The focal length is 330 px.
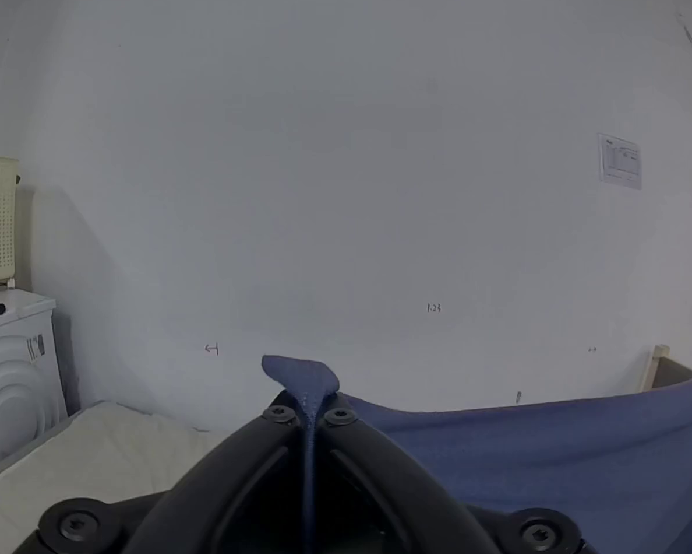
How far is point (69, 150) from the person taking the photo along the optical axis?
2.874 feet

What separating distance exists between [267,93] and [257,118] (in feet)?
0.272

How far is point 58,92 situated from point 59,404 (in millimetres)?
1226

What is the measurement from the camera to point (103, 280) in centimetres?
94.1

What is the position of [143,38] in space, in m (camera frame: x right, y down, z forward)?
(-0.702, -0.832, 0.808)

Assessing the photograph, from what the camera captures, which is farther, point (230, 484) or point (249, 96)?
point (249, 96)

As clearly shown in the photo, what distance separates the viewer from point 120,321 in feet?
3.148

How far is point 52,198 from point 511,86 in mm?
1659

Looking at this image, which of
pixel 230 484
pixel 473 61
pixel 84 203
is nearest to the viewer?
pixel 230 484

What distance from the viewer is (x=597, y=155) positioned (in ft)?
2.772

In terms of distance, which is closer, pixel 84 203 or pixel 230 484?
pixel 230 484

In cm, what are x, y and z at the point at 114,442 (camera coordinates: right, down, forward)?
(-63.6, 49.1, 71.4)

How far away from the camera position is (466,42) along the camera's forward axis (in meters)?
0.803

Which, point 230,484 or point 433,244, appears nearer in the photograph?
point 230,484

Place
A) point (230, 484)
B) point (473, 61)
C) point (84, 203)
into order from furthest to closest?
point (84, 203) > point (473, 61) > point (230, 484)

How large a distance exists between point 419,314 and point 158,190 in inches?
34.38

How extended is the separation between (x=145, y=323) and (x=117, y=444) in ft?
1.340

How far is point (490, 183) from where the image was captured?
87.1cm

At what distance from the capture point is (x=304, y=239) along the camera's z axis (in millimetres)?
905

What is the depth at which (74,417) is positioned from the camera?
74.5 cm

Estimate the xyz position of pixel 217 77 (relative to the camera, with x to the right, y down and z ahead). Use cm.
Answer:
(-38.6, -60.4, 83.5)

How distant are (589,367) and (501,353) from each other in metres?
0.386

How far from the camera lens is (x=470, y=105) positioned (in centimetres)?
83.7
